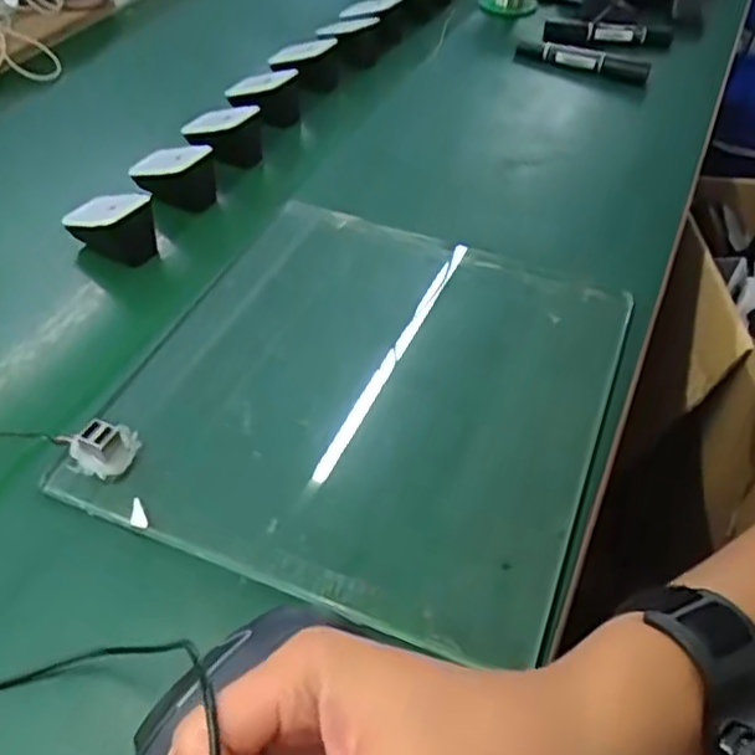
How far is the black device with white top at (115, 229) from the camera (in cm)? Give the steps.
Opposite edges: (62, 224), (154, 224)
Real size ~ 6.9 cm
Size in pixels = 154 - 62 = 92 px
Focal length ~ 750 px
Distance from the camera = focal length * real size / size in pixels = 750 * 6.9 / 92 = 56.2 cm
